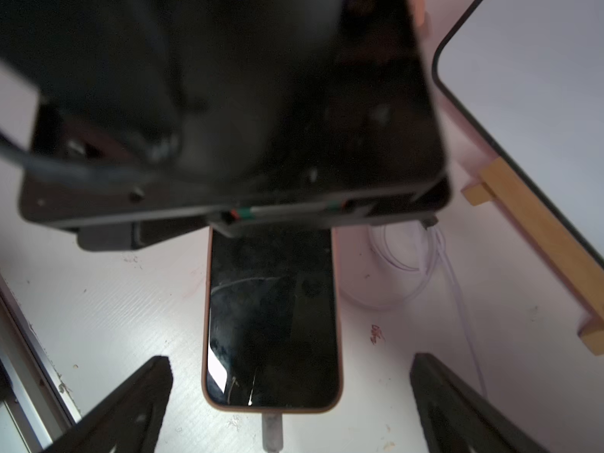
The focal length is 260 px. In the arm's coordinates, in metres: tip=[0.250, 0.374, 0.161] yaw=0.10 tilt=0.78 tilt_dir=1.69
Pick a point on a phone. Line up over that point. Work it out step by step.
Phone: at (270, 316)
Where the gripper would land: (290, 354)
Error right in the image ~ -0.010 m
Error up in the image ~ 0.017 m
Image right, in the arm's axes = (cos(yaw), sin(yaw)) = (cos(0.10), sin(0.10)) = (0.995, 0.100)
Image up, in the arm's axes = (-sin(yaw), cos(yaw)) = (-0.100, 0.995)
Move = error right * image right + error up * image up = -0.010 * (0.995, 0.100) + 0.017 * (-0.100, 0.995) = (-0.012, 0.016) m
Target = tip + move = (0.250, 0.374) + (-0.012, 0.016) = (0.238, 0.390) m
Length of the move = sqrt((-0.012)**2 + 0.016**2) = 0.02000 m
Lined up before moving (within 0.02 m)? 0.02000 >= 0.02, so no
